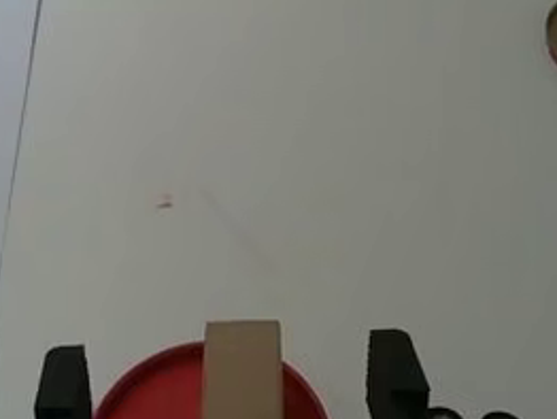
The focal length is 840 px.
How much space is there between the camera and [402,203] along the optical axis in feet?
0.945

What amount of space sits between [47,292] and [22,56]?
0.116m

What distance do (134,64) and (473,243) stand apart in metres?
0.148

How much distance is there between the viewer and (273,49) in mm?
333

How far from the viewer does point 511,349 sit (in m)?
0.253

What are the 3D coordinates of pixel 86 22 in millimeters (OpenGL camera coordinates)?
(-82, 80, -346)

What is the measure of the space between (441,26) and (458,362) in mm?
146

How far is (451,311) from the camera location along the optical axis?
263 mm

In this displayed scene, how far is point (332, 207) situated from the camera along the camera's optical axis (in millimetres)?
288

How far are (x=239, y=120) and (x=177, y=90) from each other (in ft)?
0.096

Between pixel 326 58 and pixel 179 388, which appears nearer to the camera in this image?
pixel 179 388

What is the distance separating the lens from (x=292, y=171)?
29.7 centimetres

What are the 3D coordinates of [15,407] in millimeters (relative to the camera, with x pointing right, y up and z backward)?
(-78, -59, -248)

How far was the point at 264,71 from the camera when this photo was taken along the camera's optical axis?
1.071 ft

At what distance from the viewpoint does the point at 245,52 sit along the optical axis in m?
0.332

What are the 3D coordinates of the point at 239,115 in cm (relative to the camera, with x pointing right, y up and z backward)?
(-1.5, 3.5, -31.3)

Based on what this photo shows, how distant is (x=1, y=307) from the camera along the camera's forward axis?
0.268 meters

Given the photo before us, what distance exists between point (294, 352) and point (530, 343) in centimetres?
6.9
